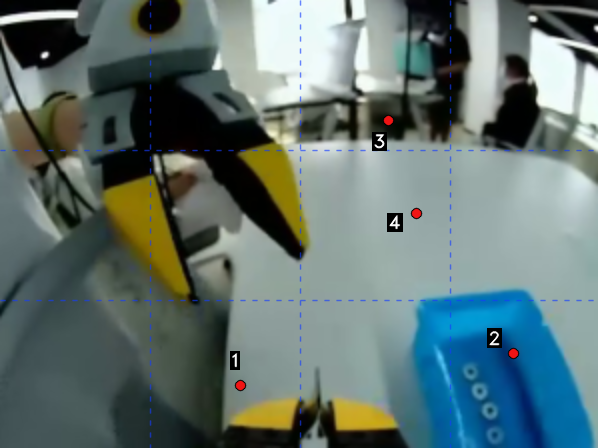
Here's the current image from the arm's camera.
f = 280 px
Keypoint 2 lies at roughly 0.186 metres from the camera.
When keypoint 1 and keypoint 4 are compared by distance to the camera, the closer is keypoint 1.
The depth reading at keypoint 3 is 2.530 metres.
